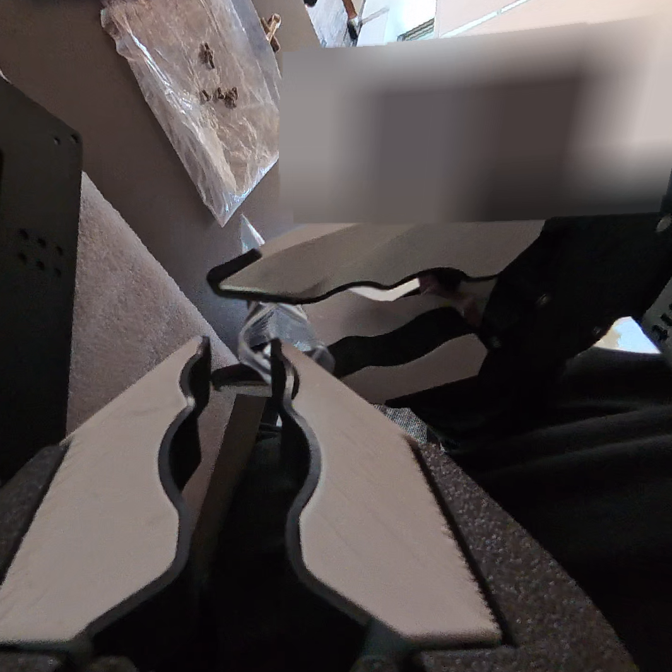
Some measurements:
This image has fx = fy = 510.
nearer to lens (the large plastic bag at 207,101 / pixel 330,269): pixel 330,269
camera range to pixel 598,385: 36.2 cm
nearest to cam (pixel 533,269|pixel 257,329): pixel 257,329
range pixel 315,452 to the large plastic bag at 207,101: 32.2 cm
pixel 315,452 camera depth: 9.2 cm
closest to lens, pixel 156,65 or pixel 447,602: pixel 447,602
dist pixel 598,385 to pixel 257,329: 28.4 cm
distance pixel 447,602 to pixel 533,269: 14.2 cm
